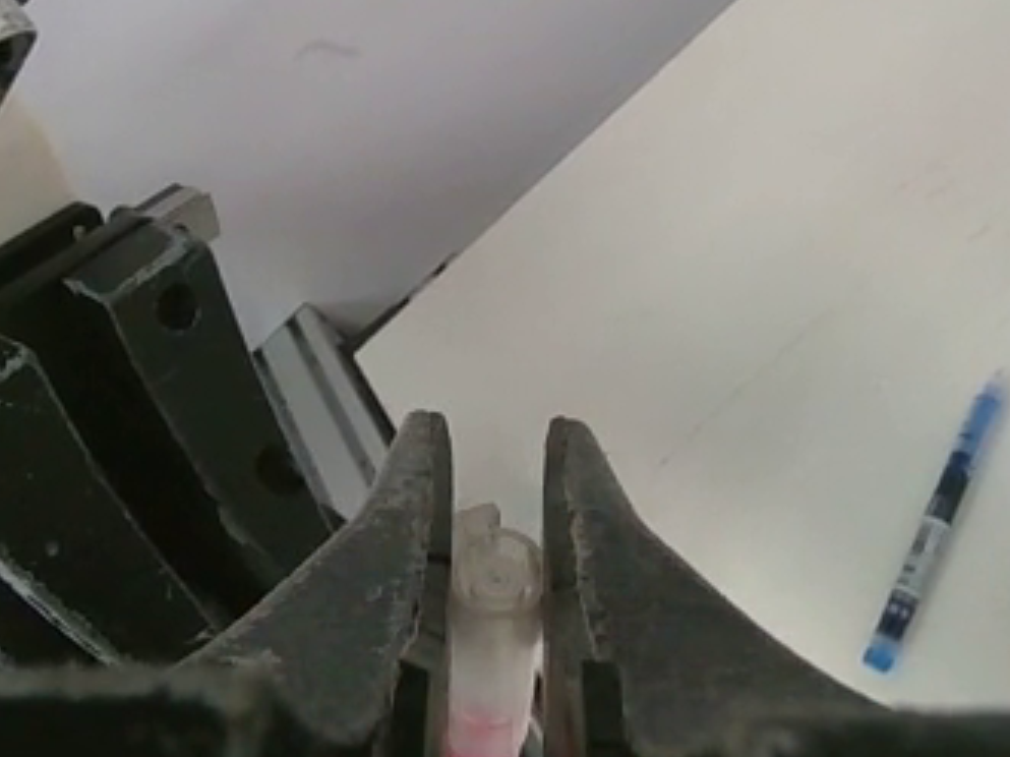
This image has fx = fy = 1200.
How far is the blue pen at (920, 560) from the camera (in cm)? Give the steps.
Physical span: about 12.1 cm
Edges: (874, 670), (998, 377)
Span in the image = sqrt((998 - 874)^2 + (670 - 377)^2) = 318 px
Depth = focal length * physical span / span in the image = 1200 * 12.1 / 318 = 45.7 cm
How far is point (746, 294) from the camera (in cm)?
55.2
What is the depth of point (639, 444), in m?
0.538
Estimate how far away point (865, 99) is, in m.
0.581
